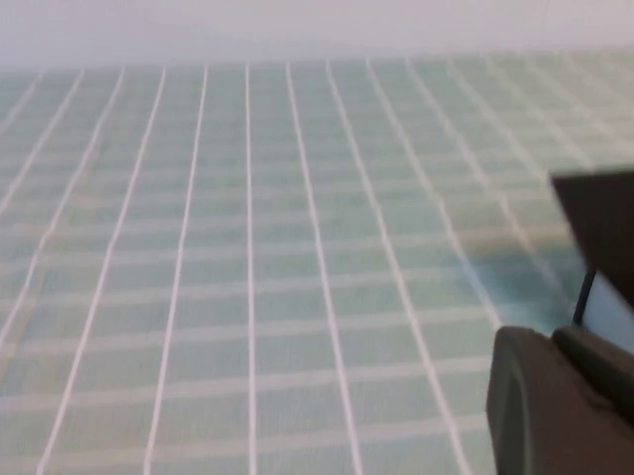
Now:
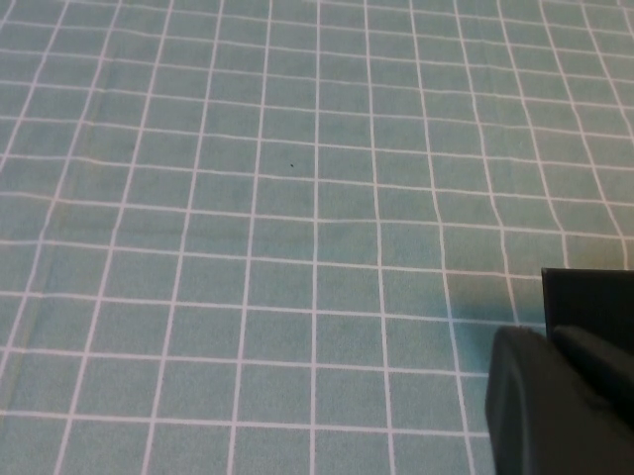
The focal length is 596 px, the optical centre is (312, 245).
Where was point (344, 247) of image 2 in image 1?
[346, 231]
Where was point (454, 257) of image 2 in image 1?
[460, 223]
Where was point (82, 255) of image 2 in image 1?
[77, 271]
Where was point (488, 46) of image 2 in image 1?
[450, 87]
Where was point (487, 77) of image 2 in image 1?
[455, 105]
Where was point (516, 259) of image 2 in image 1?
[525, 215]
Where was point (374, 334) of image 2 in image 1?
[393, 290]
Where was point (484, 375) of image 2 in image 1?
[520, 306]
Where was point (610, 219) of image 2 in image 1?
hidden
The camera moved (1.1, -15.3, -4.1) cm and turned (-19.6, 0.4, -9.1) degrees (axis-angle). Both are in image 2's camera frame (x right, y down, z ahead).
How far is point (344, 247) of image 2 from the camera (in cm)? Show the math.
Match in image 1: (346, 231)
Lens distortion: small
With the camera's turn undone = (346, 231) rotated by (19.6, -0.4, 9.1) degrees = (363, 24)
Disparity in y = 24 - 247 = -223 px
Pixels from centre = 24 - 245 = -221 px
Depth = (focal length × move down - pixels from centre × move ahead) / disparity = (596 × (-15.3) - (-221) × (-4.1)) / (-223) = (-9118.8 - 906.1) / (-223) = -10024.9 / (-223) = 45.0 cm
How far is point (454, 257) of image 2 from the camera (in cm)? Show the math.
Match in image 1: (460, 223)
Lens distortion: small
With the camera's turn undone = (460, 223) rotated by (19.6, -0.4, 9.1) degrees = (484, 35)
Disparity in y = 35 - 257 = -222 px
Pixels from centre = 35 - 245 = -210 px
Depth = (focal length × move down - pixels from centre × move ahead) / disparity = (596 × (-15.3) - (-210) × (-4.1)) / (-222) = (-9118.8 - 861) / (-222) = -9979.8 / (-222) = 45.0 cm
